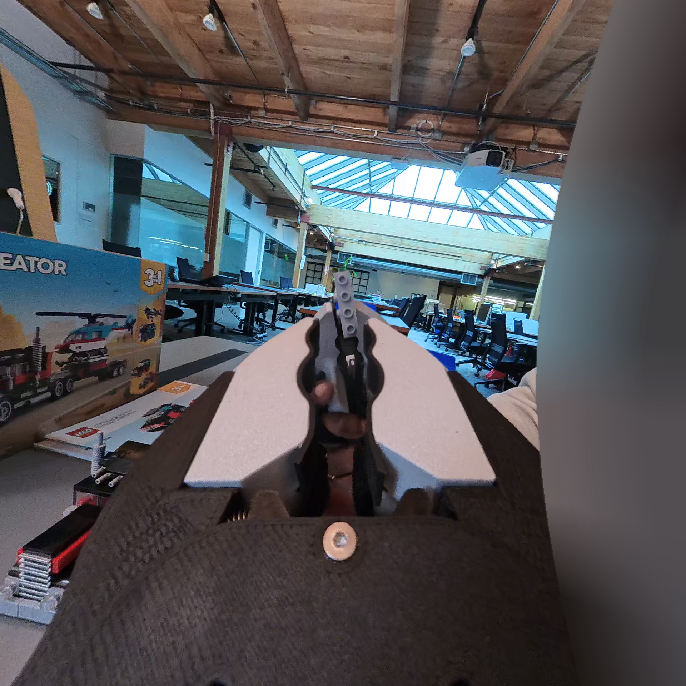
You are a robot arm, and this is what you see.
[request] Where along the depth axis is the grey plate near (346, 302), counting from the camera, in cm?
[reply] 14.1
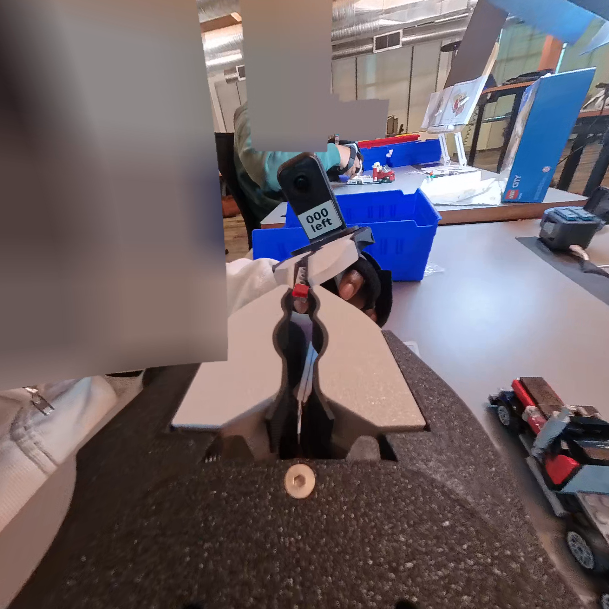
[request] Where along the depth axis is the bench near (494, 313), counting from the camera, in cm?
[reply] 32.7
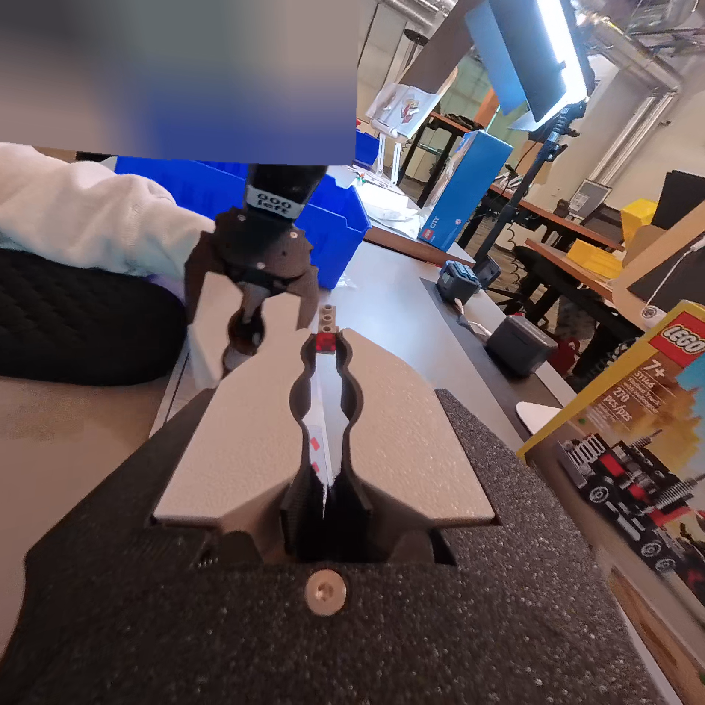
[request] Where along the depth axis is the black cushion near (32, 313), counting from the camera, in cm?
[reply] 22.7
